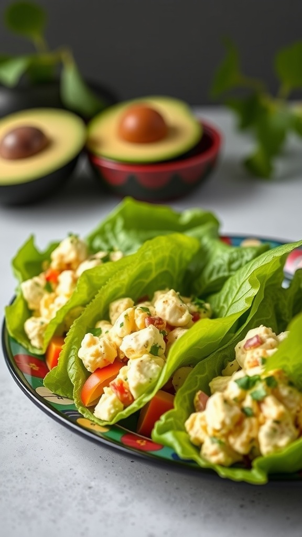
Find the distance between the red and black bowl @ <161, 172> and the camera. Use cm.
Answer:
98.8 cm
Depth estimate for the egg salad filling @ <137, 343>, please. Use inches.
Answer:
27.0 in
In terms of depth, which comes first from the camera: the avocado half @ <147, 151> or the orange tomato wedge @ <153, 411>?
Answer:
the orange tomato wedge
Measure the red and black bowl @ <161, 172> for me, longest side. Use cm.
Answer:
10.5 cm
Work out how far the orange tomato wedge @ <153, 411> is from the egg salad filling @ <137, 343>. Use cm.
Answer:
4.2 cm
